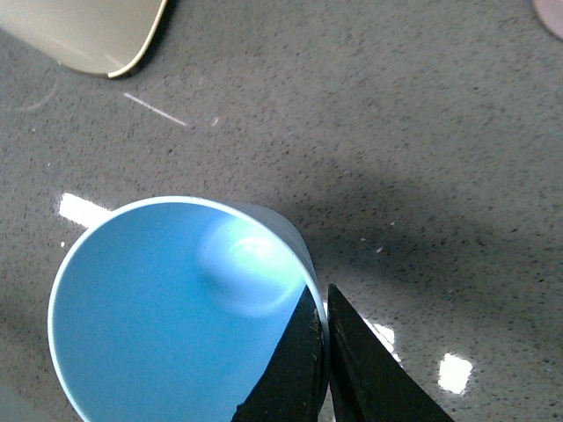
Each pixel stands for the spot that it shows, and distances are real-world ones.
spatial distance pixel [201, 83] to pixel [173, 20] - 80 mm
pixel [201, 83] or pixel [421, 179] farther away - pixel [201, 83]
pixel [230, 41]–pixel [74, 325] distance - 291 mm
pixel [329, 176] rearward offset from pixel [74, 325] - 172 mm
